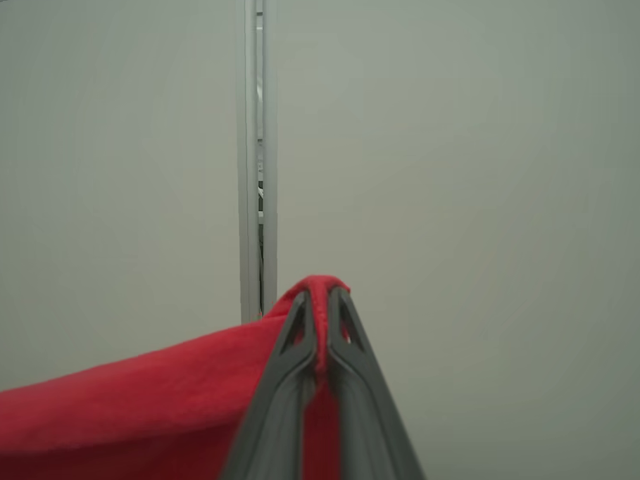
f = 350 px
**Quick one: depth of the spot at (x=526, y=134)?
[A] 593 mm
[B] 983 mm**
[A]

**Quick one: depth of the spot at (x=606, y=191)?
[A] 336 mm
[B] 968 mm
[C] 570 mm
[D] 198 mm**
[C]

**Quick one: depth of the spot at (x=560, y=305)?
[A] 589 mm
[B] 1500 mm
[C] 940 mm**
[A]

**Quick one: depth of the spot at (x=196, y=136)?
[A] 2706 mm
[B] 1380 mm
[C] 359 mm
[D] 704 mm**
[D]

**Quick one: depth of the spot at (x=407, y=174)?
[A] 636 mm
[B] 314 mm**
[A]

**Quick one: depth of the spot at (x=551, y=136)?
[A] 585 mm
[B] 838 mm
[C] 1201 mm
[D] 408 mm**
[A]

